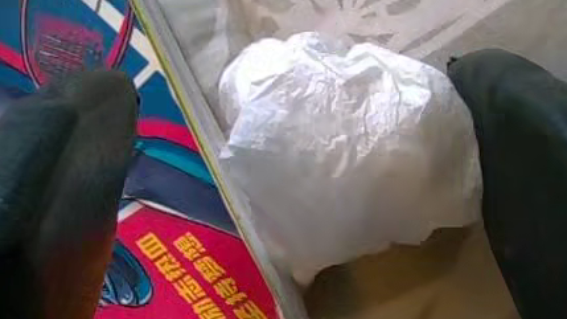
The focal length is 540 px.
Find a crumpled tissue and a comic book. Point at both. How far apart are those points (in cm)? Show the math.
Crumpled tissue: at (346, 148), depth ≈ 8.5 cm
Comic book: at (180, 196), depth ≈ 11.7 cm
Offset in the image plane ≈ 3.4 cm
Depth offset = 11.7 − 8.5 = 3.2 cm
Straight-line distance = √(offset in the image plane² + depth offset²) = √(3.4² + 3.2²) = 4.7 cm
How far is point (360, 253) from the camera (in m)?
0.10
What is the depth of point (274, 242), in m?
0.10
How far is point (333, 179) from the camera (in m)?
0.09
